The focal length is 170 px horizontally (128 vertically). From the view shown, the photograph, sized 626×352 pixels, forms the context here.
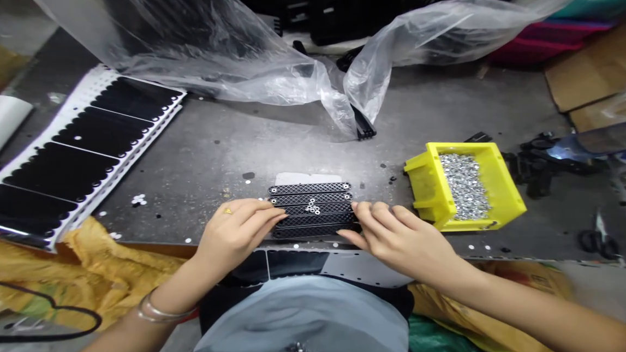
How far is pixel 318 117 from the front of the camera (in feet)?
1.219

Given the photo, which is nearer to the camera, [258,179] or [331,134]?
[258,179]

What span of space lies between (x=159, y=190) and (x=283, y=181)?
0.210 metres

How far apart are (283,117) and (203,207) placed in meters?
0.270

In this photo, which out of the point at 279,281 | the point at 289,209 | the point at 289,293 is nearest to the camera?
the point at 289,209

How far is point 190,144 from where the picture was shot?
31.3 cm

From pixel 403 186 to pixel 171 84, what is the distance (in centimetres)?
50.3

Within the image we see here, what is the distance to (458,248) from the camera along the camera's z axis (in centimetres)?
31.2

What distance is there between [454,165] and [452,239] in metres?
0.173

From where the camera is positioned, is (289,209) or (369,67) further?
(369,67)

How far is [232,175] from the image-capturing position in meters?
0.303

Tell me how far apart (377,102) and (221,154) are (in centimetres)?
34.8

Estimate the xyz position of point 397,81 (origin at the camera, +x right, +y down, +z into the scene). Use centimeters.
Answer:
(20.0, -29.5, 43.4)

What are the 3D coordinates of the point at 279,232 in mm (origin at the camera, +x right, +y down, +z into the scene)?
(-49, 109, 247)

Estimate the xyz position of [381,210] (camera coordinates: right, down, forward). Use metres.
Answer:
(0.078, 0.052, 0.202)

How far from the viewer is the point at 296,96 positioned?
311mm

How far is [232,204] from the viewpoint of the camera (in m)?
0.207

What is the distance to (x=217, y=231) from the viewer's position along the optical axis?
0.606 ft

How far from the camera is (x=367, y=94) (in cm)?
36.6

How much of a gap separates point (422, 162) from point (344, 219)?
18.4cm

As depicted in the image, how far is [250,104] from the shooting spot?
35.6 centimetres

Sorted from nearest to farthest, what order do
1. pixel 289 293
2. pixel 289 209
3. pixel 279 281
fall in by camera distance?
pixel 289 209 → pixel 289 293 → pixel 279 281
